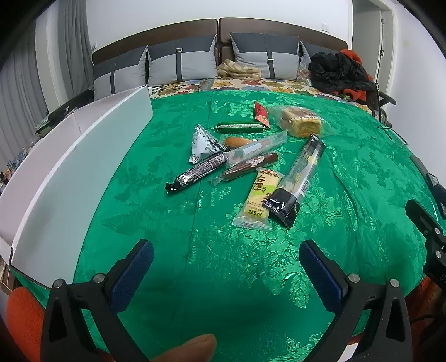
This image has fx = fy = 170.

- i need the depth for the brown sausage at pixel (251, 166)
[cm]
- 24.7 centimetres
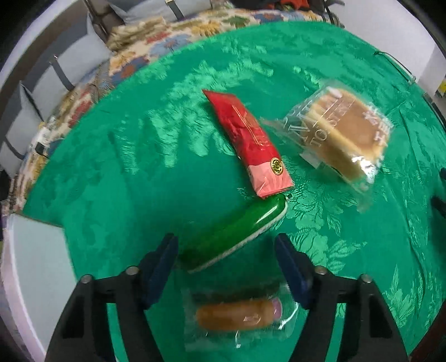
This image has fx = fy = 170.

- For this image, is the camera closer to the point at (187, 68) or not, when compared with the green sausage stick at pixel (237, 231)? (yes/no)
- no
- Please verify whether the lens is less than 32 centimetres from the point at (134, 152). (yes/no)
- yes
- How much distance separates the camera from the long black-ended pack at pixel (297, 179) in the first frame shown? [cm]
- 22.5 centimetres
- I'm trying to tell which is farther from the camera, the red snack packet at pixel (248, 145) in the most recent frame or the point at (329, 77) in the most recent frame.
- the point at (329, 77) in the most recent frame
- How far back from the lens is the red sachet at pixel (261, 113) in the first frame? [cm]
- 36.4 centimetres
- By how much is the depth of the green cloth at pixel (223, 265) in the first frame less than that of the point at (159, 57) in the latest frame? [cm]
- 23.5 centimetres
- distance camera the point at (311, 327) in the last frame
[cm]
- 4.0 centimetres
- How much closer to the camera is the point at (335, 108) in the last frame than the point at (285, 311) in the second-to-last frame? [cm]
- 2.1 centimetres
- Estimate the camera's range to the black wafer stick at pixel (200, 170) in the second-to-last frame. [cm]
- 24.2 centimetres
